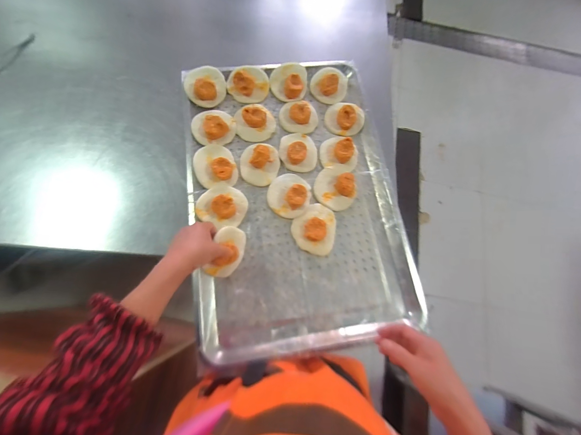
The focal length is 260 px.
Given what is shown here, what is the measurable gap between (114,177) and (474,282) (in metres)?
1.461

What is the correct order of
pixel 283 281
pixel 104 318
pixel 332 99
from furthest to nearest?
pixel 332 99, pixel 283 281, pixel 104 318

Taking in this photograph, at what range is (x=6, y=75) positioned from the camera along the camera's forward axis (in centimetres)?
58.0

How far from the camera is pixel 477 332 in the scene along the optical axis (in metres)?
1.185

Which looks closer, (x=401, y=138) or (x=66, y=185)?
(x=66, y=185)

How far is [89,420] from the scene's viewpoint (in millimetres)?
216

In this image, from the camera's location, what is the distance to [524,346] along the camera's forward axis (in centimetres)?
118.3

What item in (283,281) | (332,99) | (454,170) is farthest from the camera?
(454,170)

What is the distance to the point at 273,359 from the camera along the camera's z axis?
40.6cm

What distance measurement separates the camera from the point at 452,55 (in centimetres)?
151.8

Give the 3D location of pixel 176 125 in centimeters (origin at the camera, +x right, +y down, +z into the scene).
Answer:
(-23.7, -19.2, 53.8)

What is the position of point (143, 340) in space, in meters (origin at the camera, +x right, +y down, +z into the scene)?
(-0.156, 0.130, 0.274)

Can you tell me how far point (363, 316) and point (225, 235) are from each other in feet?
0.893

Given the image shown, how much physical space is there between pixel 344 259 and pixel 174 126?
0.435 meters

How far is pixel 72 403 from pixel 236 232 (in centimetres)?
29.1

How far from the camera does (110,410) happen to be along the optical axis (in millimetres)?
239

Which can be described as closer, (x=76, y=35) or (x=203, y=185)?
(x=203, y=185)

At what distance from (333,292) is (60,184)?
547 mm

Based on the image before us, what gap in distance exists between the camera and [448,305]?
1.275 m

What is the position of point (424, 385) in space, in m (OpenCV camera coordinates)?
(0.146, 0.183, 0.283)

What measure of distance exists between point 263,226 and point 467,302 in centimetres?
120.9

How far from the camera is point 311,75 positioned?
1.911 ft

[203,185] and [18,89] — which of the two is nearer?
[203,185]
